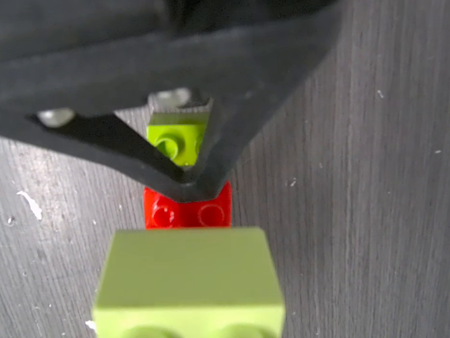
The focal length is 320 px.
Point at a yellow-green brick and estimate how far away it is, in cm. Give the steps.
Position in the image: (188, 304)
Endpoints: (97, 331), (281, 331)
Span in the image = 281 − 97 = 184 px
Actual span ≈ 3.4 cm
Distance from the camera = focal length × actual span / span in the image = 320 × 3.4 / 184 = 5.9 cm
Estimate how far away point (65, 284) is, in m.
0.172
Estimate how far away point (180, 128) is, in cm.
12.7
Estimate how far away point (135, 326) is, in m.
0.059
